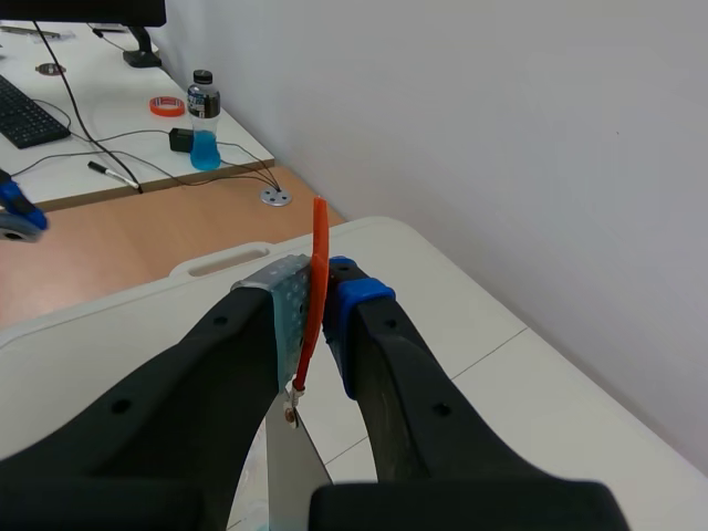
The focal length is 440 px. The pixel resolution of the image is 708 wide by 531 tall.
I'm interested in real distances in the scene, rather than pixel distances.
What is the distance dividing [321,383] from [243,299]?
36.2 cm

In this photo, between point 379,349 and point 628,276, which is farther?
point 628,276

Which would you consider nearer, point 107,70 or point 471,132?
point 471,132

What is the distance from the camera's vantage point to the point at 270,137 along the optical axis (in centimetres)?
116.7

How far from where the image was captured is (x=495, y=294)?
0.77 metres

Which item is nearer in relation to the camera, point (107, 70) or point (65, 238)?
point (65, 238)

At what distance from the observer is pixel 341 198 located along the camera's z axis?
1.02 m

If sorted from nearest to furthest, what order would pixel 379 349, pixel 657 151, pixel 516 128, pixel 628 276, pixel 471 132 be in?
pixel 379 349 → pixel 657 151 → pixel 628 276 → pixel 516 128 → pixel 471 132

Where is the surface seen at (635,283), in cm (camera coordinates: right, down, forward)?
(37.2, 2.9, 57.7)

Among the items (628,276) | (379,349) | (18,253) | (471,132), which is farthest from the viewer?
(18,253)

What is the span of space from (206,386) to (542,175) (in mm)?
643

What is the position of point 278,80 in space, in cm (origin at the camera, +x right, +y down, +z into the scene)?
(-19.9, -44.4, 104.8)

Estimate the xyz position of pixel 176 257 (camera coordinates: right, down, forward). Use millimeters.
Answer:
(-353, -10, 830)

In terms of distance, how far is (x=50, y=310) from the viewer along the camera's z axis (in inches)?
26.88

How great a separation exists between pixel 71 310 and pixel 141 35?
1322mm

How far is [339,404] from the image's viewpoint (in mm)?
427

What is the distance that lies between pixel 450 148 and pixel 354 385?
0.69 metres

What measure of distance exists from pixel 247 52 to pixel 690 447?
1213mm

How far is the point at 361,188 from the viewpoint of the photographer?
3.122 feet

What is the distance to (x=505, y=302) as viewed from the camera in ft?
2.48

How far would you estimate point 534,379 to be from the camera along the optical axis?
496mm

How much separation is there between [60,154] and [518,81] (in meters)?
0.97

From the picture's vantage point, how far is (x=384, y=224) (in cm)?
66.3
